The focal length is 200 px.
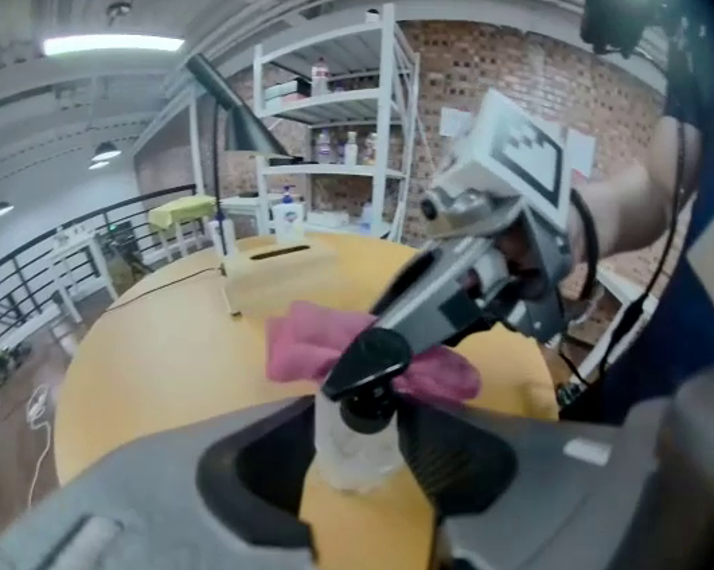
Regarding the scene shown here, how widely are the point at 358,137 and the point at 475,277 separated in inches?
70.96

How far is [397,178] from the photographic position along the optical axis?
1.444 m

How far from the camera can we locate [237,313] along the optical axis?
33.0 cm

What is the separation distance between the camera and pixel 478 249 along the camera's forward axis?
11.6 cm

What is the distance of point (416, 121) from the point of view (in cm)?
124.3

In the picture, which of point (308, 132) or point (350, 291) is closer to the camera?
point (350, 291)

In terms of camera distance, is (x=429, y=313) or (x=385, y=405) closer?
(x=385, y=405)

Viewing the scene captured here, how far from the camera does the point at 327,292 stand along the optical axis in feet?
1.398

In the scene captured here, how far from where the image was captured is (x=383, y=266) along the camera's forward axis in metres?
0.563

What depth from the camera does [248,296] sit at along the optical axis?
328 millimetres

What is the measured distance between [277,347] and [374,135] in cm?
134.7

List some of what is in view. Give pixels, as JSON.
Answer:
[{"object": "soap dispenser", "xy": [352, 451]}]

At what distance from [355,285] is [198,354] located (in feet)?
1.095

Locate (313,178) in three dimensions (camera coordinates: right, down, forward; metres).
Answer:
(-0.414, -1.058, 1.847)

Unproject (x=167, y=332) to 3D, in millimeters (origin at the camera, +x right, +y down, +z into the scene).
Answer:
(-337, 81, 271)

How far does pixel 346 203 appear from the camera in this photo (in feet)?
5.957

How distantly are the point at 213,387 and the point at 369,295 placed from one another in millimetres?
325

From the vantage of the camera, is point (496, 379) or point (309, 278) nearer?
point (496, 379)
